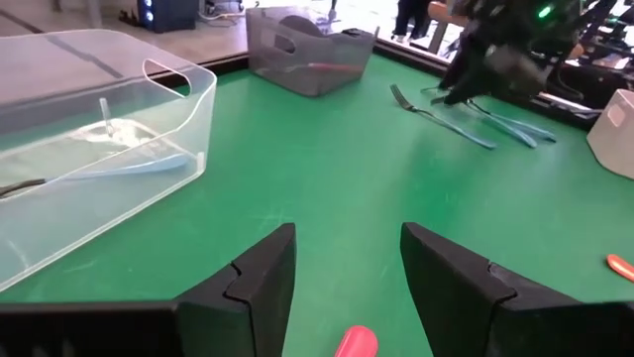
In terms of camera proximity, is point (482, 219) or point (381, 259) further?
point (482, 219)

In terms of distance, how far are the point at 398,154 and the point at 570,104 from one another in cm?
44.7

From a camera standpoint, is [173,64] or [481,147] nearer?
[173,64]

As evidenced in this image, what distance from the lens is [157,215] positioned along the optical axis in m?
0.235

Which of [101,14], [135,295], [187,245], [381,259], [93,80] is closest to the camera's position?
[135,295]

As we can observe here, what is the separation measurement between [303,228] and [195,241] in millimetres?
80

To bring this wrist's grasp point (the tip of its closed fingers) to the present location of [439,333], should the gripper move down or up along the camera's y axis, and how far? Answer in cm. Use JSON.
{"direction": "down", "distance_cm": 1.9}

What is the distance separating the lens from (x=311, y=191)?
0.953 feet

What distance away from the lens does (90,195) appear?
18.8 cm

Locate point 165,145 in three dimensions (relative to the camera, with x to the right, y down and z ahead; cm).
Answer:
(-10.6, -2.5, 21.9)

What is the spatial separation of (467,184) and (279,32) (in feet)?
0.972

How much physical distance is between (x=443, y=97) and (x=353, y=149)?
0.272 meters

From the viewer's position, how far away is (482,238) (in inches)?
11.14

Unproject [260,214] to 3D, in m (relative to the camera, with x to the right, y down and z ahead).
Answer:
(-0.048, 0.026, 0.256)

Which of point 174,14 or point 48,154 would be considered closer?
point 48,154

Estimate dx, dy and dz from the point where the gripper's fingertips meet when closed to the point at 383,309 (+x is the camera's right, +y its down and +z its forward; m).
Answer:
(0.031, 0.065, 0.099)

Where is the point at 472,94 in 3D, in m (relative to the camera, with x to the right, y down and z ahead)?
(0.188, -0.108, 0.396)

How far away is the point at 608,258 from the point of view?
0.288m

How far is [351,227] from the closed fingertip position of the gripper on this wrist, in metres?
0.156

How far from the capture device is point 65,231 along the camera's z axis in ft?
0.621

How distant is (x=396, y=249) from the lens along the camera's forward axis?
25.4 centimetres

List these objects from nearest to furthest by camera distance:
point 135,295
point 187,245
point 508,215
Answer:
point 135,295, point 187,245, point 508,215

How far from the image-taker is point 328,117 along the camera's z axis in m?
0.413

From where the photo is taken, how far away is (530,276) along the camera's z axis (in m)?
0.258

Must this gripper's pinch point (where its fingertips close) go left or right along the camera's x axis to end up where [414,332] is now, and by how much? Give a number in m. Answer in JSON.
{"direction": "right", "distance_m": 0.049}

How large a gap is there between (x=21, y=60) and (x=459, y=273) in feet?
1.082

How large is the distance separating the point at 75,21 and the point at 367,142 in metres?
3.396
